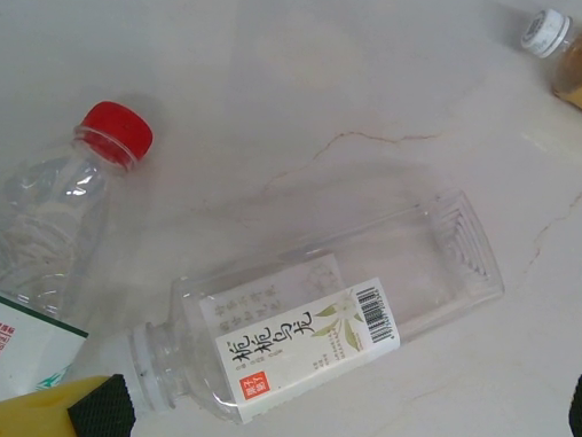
Question: With y measured downward from the top of the image, whose center has the higher y number, the white-labelled bottle at pixel <319, 322> or the red-capped bottle at pixel <46, 217>? Return JSON.
Answer: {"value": "the white-labelled bottle"}

Question: Pushing the red-capped bottle at pixel <46, 217> rightward: does that bring it nearer the image centre? Return JSON.
Answer: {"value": "yes"}

Question: If you cut the picture in two and binned the half without the red-capped bottle at pixel <46, 217>, which half, left or right, did you bin? Return JSON.
Answer: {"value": "right"}

